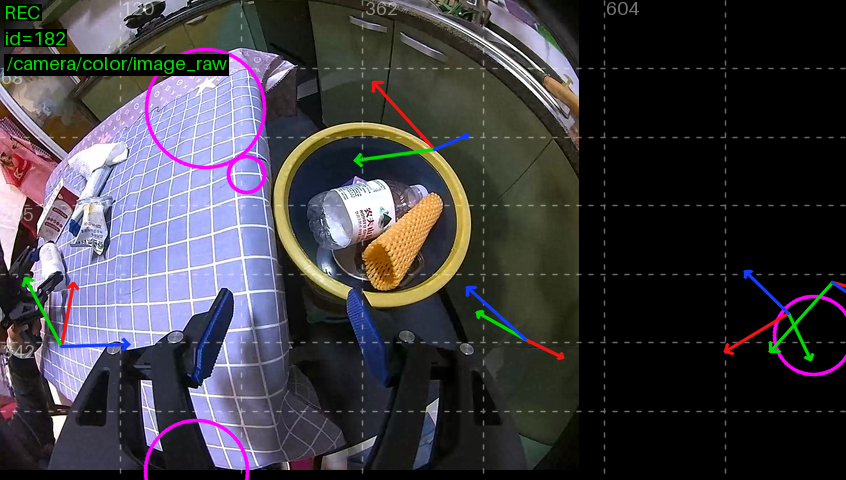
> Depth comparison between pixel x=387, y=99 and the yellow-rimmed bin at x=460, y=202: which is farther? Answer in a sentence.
Of the two, pixel x=387, y=99 and the yellow-rimmed bin at x=460, y=202, the farther is pixel x=387, y=99.
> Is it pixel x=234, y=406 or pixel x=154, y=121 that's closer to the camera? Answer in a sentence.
In this photo, of pixel x=234, y=406 and pixel x=154, y=121, the one closer to the camera is pixel x=234, y=406.
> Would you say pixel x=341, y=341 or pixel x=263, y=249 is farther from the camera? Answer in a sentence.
Between pixel x=341, y=341 and pixel x=263, y=249, the more distant from the lens is pixel x=341, y=341.
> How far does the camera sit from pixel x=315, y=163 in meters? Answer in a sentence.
Judging by eye, pixel x=315, y=163 is 0.275 metres from the camera.
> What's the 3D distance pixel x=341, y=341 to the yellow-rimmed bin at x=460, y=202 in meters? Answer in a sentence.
The segment joining pixel x=341, y=341 and the yellow-rimmed bin at x=460, y=202 has a length of 0.690 metres.
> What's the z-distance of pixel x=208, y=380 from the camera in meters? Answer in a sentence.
The photo places pixel x=208, y=380 at a depth of 0.141 metres.
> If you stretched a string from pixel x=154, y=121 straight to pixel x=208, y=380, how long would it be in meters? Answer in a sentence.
Taking depth into account, pixel x=154, y=121 and pixel x=208, y=380 are 0.364 metres apart.
